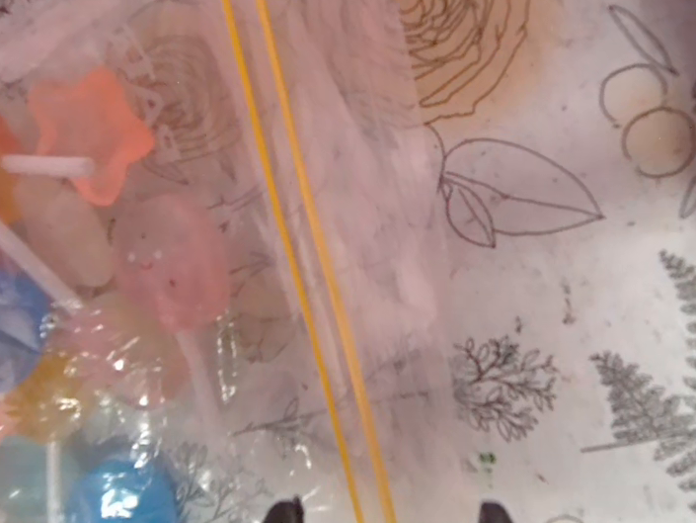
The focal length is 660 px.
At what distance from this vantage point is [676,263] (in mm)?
100

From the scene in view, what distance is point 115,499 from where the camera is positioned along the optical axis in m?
0.13

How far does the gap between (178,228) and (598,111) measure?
72 millimetres

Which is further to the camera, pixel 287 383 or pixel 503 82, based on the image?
pixel 287 383

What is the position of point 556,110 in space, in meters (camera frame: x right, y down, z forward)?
(0.032, -0.022, 0.097)

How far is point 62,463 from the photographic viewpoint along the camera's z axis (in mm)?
127

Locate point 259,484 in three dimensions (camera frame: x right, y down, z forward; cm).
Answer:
(-1.5, 3.7, 13.0)

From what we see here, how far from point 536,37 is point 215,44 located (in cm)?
5.2

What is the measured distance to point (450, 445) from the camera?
119mm

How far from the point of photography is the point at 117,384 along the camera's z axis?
0.12 m

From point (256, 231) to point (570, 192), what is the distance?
0.172 feet

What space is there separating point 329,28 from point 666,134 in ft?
0.18

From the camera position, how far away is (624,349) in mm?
107

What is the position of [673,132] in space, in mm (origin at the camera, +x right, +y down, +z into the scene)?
(49, -18, 94)

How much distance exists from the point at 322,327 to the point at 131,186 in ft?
0.13

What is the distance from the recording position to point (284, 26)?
0.10 m

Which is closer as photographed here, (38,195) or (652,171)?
(652,171)

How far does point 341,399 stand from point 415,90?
2.06 inches

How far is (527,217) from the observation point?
0.340 feet

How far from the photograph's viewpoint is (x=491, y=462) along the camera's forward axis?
0.12 meters

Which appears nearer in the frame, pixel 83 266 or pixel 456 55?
pixel 456 55
